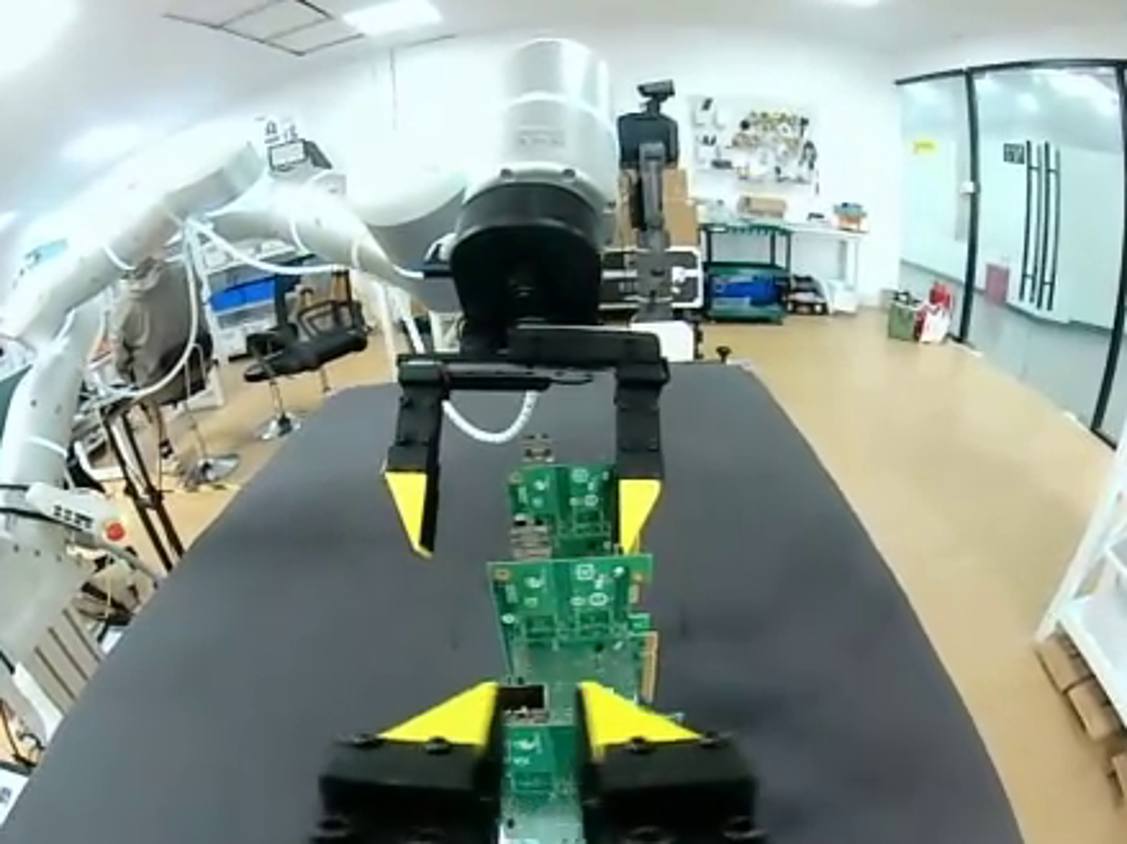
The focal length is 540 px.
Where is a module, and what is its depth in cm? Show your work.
Pixel: (573, 624)
Opposite edges: (503, 650), (654, 641)
Apparent size = sqrt((654 - 503)^2 + (650 - 641)^2) = 151 px
True size ≈ 6.7 cm
Distance from the camera = focal length * true size / apparent size = 540 * 6.7 / 151 = 24.0 cm
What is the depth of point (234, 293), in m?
3.832
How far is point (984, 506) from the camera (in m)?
1.588
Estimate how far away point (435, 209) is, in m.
0.337
